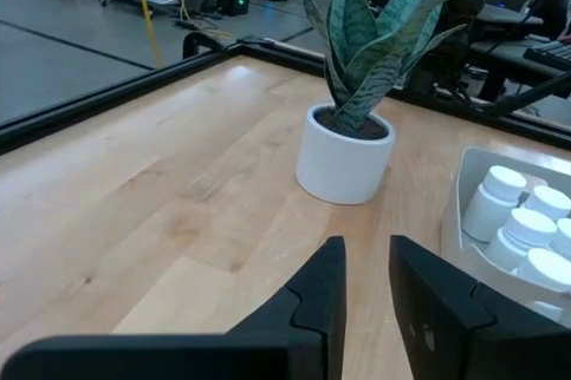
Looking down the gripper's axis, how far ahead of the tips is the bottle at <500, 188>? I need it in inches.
9.2 inches
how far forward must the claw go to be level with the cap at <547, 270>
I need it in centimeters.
12.3 centimeters
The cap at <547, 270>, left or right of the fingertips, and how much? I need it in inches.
5.4 inches right
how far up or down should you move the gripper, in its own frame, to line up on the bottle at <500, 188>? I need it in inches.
2.8 inches down
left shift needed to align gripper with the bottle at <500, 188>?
no
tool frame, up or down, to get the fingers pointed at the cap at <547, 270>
down
